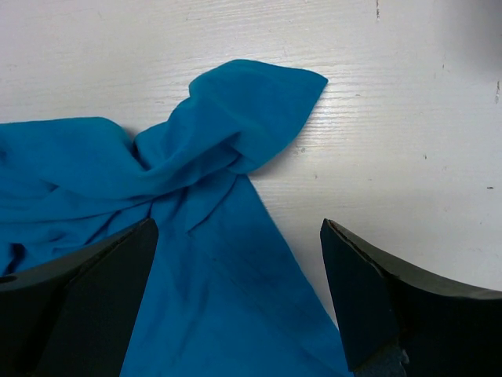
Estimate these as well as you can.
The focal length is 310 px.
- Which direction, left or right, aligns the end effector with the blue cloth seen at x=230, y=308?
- left
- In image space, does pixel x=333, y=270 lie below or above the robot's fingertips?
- below
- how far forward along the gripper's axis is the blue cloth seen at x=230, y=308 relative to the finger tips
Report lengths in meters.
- 0.007 meters
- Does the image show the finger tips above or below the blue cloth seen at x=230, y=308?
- above
